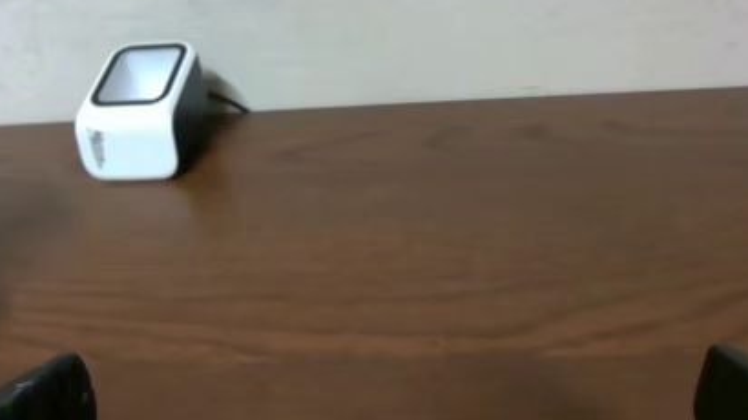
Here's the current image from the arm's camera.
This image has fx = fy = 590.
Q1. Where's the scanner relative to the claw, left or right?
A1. left

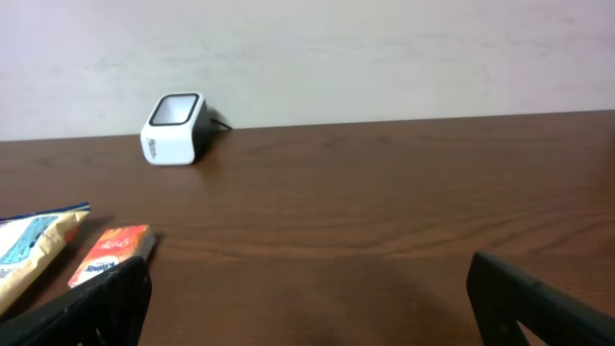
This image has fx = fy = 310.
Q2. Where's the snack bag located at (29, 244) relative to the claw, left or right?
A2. left

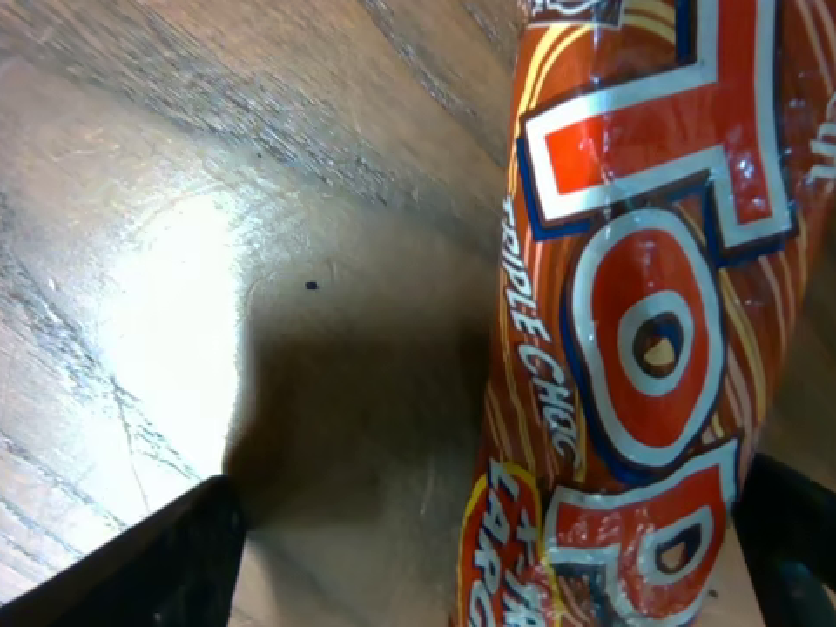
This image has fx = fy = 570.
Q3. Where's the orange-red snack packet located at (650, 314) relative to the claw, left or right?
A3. right

